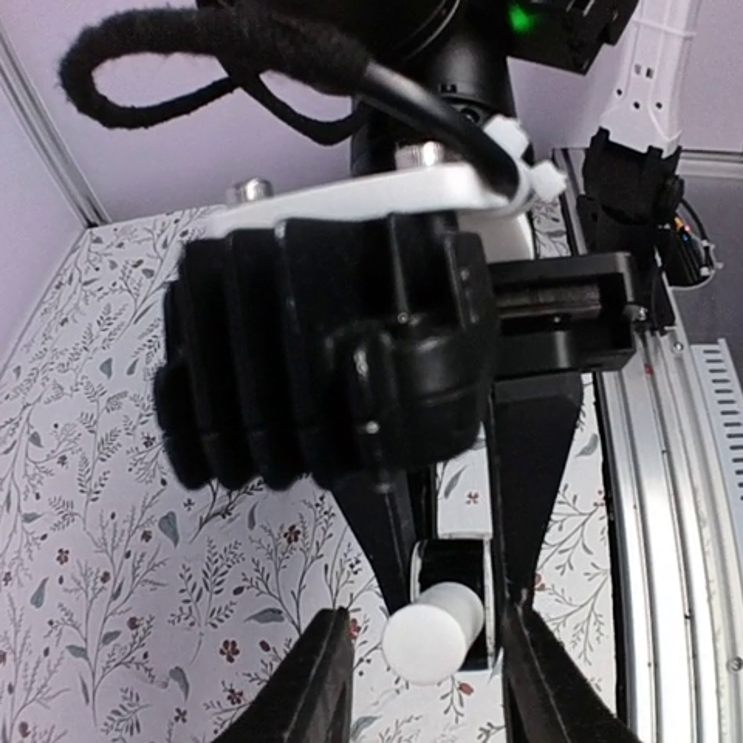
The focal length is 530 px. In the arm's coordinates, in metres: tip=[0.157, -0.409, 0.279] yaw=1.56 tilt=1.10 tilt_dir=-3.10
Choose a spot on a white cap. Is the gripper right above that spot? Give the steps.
White cap: at (427, 635)
Spot straight below the gripper: (427, 631)
Offset right in the image ≈ 0.001 m
Offset up in the image ≈ -0.002 m
Image right, in the arm's axes = (cos(yaw), sin(yaw)) = (cos(1.56), sin(1.56)) = (0.011, 1.000)
Image up, in the arm's axes = (-sin(yaw), cos(yaw)) = (-1.000, 0.011)
Move = offset right · image right + offset up · image up = 0.001 · (0.011, 1.000) + (-0.002) · (-1.000, 0.011) = (0.002, 0.001) m
Target = tip + move = (0.157, -0.409) + (0.002, 0.001) = (0.159, -0.408) m
Length of the move = √(0.002² + 0.001²) = 0.002 m
Lined up (within 0.02 m)? 0.002 < 0.02, so yes
